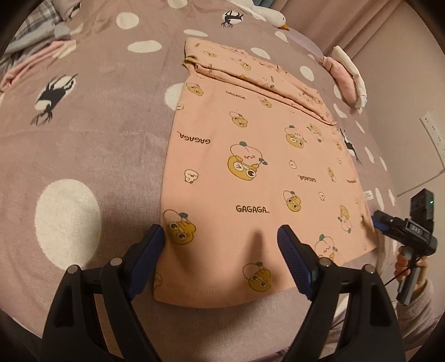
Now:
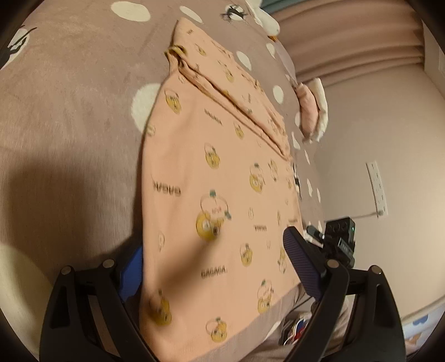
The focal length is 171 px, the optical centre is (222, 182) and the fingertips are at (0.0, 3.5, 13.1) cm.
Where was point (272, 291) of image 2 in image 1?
[335, 250]
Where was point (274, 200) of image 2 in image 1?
[322, 157]
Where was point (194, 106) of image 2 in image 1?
[215, 89]
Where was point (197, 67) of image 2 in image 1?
[211, 65]
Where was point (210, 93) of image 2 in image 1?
[228, 80]
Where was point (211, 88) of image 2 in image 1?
[227, 76]
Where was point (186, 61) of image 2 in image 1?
[199, 64]
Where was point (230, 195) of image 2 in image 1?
[264, 147]
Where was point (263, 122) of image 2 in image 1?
[290, 93]
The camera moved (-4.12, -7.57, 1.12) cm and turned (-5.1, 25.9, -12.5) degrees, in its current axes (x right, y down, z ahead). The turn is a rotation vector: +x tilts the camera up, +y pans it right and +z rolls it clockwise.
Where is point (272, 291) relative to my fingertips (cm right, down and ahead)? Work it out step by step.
In image 1: (335, 250)
Lens distortion: too large to triangulate
Depth: about 22.1 cm
Right of the camera: about 7.8 cm
Down from the camera: about 17.3 cm
Offset = (right, down, depth) - fingertips = (7.8, 17.3, 22.1) - (0.0, 3.5, 13.1) = (7.8, 13.8, 9.0) cm
Would the fingertips close on that exact spot? no
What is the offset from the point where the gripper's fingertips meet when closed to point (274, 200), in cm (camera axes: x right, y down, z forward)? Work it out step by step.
In image 1: (322, 157)
Lens distortion: large, but it has little effect on this depth
Without the rotation = (322, 157) rotated by (5.1, -25.9, 12.5) degrees = (240, 157)
Parallax in y = 157 - 200 = -43 px
Pixels from centre = 157 - 182 = -25 px
Depth = (focal length * move down - pixels from centre * move ahead) / parallax = (171 * (-7.57) - (-25) * 1.12) / (-43) = (-1294.47 - (-28)) / (-43) = -1266.47 / (-43) = 29.5 cm
Right of the camera: about 9.4 cm
Down from the camera: about 3.2 cm
Offset = (right, down, depth) - fingertips = (9.4, 3.2, 29.5) - (0.0, 3.5, 13.1) = (9.4, -0.3, 16.4) cm
Would the fingertips close on that exact spot? no
